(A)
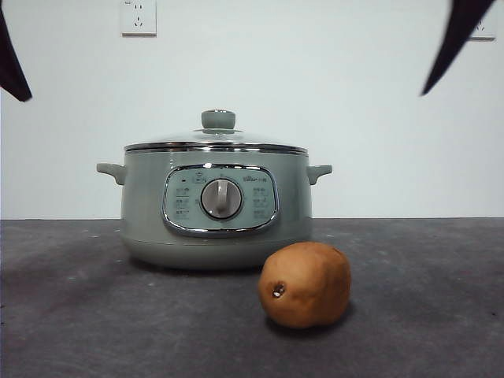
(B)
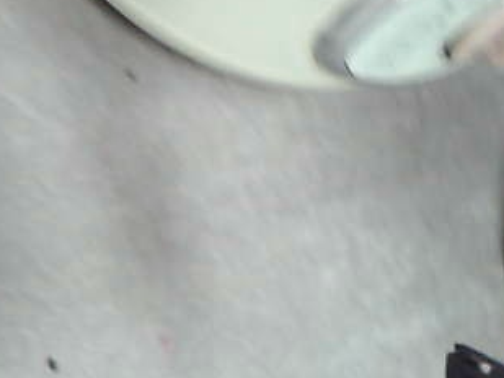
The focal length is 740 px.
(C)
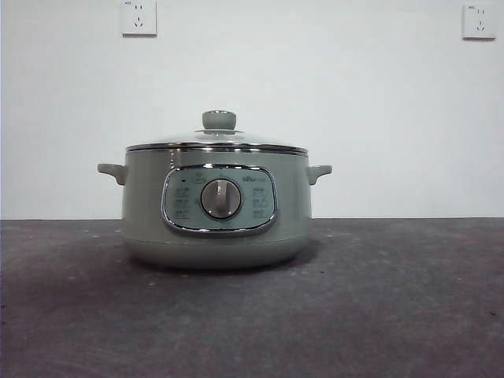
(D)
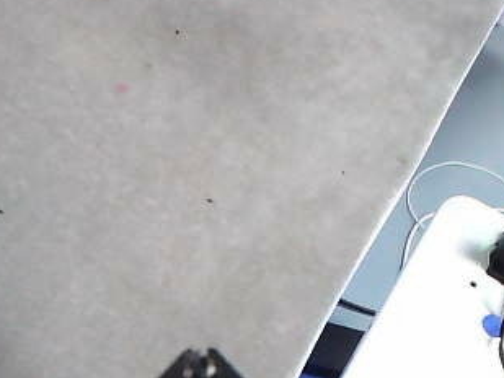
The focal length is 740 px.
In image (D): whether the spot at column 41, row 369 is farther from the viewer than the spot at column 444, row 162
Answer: no
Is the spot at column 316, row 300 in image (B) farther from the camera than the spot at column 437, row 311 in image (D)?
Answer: no
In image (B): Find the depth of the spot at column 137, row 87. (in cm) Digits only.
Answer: 31.5
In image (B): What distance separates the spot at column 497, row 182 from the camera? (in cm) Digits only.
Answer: 37.4
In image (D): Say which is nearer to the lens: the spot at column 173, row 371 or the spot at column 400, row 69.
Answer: spot at column 173, row 371
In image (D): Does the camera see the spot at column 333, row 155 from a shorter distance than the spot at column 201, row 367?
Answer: no
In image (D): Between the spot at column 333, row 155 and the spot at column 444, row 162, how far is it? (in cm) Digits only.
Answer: 88.9
